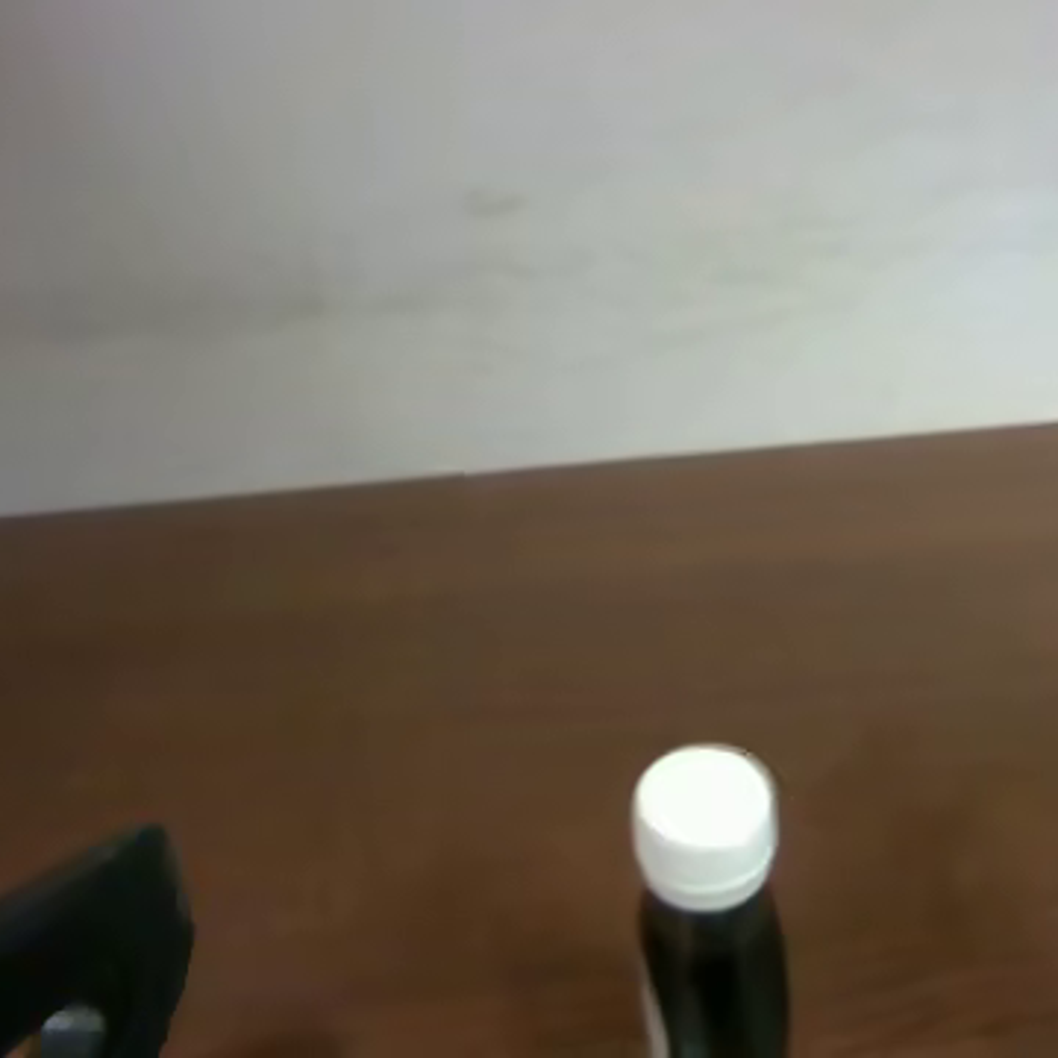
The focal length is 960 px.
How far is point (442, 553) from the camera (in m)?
0.54
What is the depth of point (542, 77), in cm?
53.2
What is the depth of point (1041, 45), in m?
0.54
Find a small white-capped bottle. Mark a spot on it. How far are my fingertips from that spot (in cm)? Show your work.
Where the fingertips would meet: pixel (645, 869), depth ≈ 9.5 cm
Small white-capped bottle: pixel (706, 794), depth ≈ 20.2 cm
Forward = object depth - fingertip depth = 20.2 - 9.5 = 10.7 cm
Right of the fingertips ≈ 1.2 cm
Down from the fingertips ≈ 2.2 cm
Total distance = √(forward² + right² + down²) = √(10.7² + 1.2² + 2.2²) = 11.0 cm
